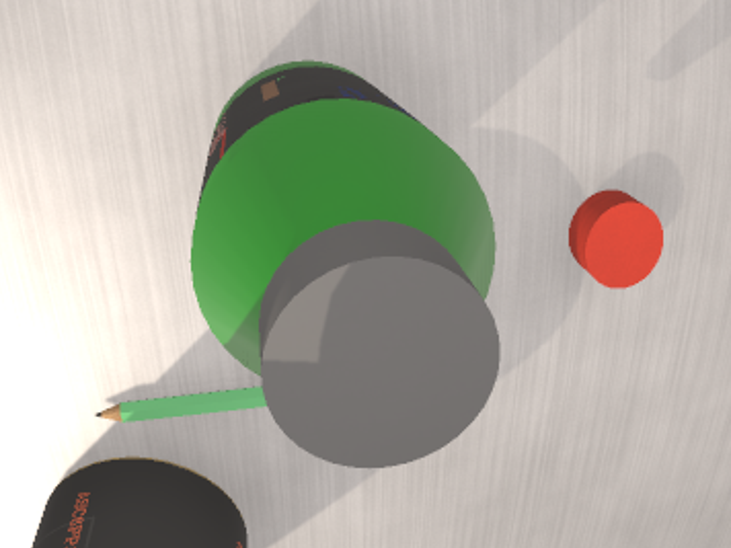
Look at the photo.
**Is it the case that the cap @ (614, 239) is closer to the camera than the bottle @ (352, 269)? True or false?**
false

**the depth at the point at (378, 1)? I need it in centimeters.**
The point at (378, 1) sits about 17.7 cm away.

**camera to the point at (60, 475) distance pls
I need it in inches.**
Around 8.6 in.

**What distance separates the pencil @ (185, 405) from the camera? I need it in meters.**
About 0.206 m from the camera.

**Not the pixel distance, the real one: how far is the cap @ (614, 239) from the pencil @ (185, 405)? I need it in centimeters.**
Looks like 13.7 cm.

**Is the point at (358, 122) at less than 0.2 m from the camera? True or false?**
true

